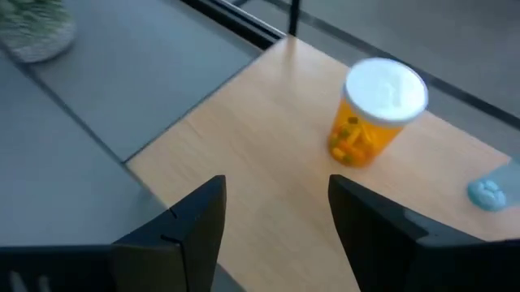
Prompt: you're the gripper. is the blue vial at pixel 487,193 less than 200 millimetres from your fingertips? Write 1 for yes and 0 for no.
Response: 1

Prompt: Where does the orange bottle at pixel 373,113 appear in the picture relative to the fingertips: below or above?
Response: above

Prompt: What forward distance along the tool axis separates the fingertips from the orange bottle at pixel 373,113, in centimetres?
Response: 3.8 centimetres

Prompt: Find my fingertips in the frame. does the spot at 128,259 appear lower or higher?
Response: lower

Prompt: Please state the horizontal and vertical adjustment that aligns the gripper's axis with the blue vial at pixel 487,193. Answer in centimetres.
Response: 14.0 centimetres right / 3.5 centimetres down

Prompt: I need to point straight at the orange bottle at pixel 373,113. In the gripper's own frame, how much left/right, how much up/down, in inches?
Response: 1.9 inches right / 0.9 inches up

